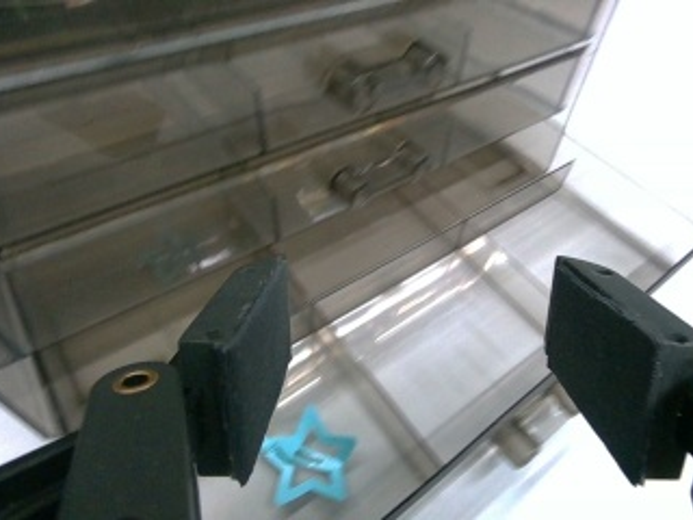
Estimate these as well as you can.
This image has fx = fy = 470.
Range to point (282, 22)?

That's 11 cm.

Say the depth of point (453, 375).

17 cm from the camera.

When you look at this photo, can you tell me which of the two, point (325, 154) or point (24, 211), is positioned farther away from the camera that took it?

Point (325, 154), it's more distant.

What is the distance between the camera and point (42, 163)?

About 10 cm.

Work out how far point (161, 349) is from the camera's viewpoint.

Close to 17 cm.

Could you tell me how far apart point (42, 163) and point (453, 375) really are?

The distance is about 13 cm.

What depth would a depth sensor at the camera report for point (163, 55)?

I'd estimate 10 cm.

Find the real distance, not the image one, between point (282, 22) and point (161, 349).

Just about 12 cm.

